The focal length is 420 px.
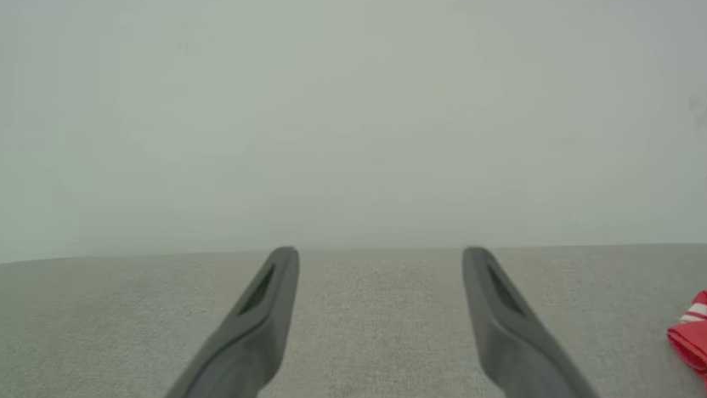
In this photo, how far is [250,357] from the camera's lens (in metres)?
0.077

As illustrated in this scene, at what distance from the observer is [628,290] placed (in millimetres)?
343

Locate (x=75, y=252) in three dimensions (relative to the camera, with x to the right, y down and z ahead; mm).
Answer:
(-578, 111, 877)

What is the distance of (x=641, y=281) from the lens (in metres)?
0.354

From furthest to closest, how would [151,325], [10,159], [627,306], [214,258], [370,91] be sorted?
[10,159], [370,91], [214,258], [151,325], [627,306]

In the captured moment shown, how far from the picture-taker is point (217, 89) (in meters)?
0.673

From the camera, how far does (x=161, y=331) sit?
36.9cm

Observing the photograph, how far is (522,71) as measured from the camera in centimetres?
56.3

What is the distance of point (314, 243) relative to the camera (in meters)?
0.731

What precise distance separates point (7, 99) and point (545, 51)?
35.42 inches

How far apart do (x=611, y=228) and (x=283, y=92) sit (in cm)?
53.6

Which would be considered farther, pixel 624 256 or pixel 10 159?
pixel 10 159

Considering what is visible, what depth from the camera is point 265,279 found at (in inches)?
3.80

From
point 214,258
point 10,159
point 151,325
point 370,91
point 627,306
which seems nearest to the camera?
point 627,306

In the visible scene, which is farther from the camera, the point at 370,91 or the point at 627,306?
the point at 370,91

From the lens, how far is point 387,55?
0.597 metres

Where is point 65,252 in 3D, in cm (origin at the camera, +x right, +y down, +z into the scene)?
(-60.5, 11.2, 88.7)

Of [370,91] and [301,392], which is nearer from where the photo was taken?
[301,392]

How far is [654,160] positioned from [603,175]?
2.67 inches

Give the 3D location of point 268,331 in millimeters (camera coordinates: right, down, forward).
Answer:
(-17, 26, 82)

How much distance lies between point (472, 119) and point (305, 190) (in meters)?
0.286

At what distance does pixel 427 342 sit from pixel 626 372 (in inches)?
5.35

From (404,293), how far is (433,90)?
33.2cm
